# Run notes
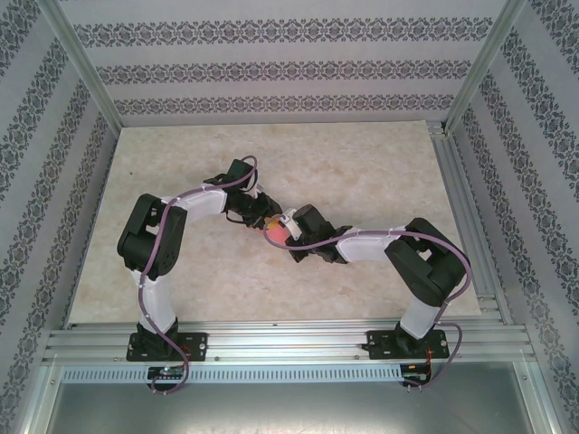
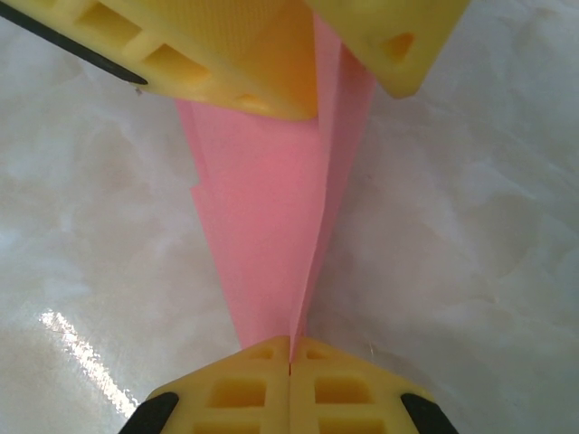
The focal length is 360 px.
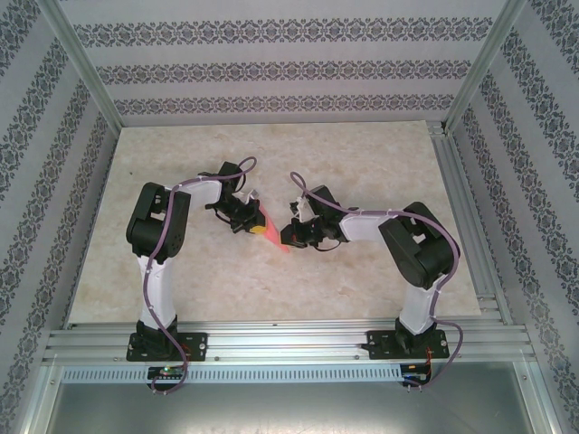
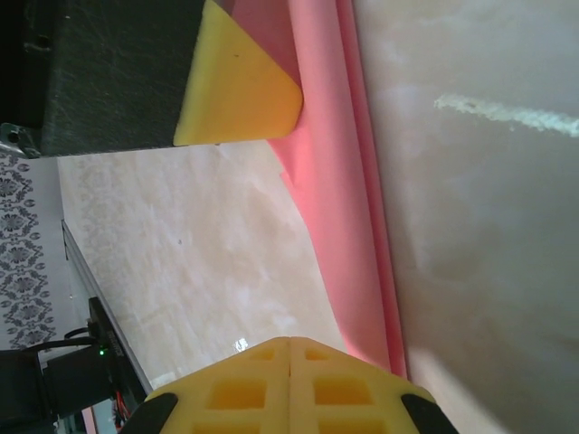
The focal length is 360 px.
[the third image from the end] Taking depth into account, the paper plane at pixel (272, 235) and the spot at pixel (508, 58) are 99 millimetres apart.
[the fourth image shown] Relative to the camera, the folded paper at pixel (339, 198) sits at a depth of 94 millimetres.
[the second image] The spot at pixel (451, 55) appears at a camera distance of 119 millimetres.
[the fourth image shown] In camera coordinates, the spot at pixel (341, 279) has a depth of 100 millimetres.
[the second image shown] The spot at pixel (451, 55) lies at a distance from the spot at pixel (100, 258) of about 133 millimetres.
